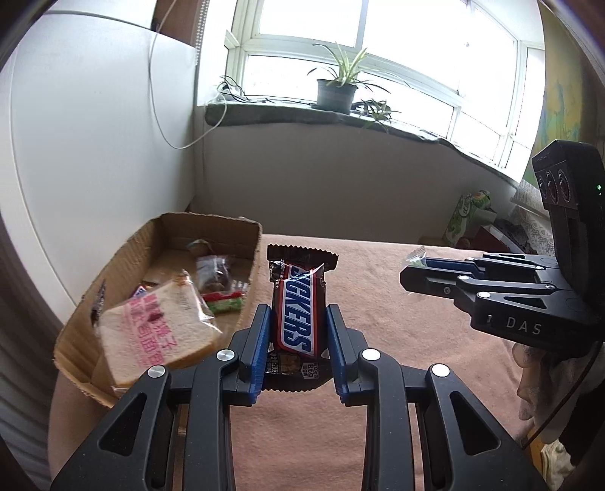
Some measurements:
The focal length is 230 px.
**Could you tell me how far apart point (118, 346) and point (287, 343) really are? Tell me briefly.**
They're about 150 mm apart.

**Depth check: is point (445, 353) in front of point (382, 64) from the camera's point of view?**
Yes

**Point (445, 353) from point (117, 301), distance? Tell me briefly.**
~414 mm

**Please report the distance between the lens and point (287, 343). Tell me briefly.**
I'd estimate 100 mm.

